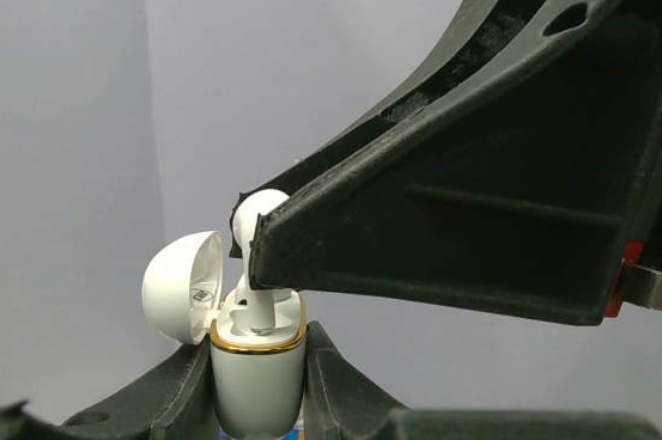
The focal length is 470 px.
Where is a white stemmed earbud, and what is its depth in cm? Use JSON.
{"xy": [257, 330], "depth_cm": 10.9}
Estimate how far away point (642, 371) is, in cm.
61.5
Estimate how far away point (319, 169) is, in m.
0.116
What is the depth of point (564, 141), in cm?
10.7
